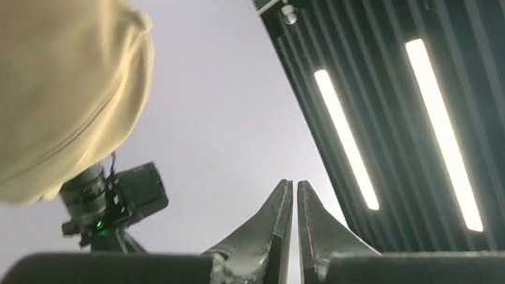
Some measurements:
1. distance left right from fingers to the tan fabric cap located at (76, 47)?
Left: 5.4 inches.
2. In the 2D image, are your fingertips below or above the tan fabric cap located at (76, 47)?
Below.
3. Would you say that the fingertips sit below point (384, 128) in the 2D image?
Yes.
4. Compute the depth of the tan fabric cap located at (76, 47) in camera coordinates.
About 9.0 inches.
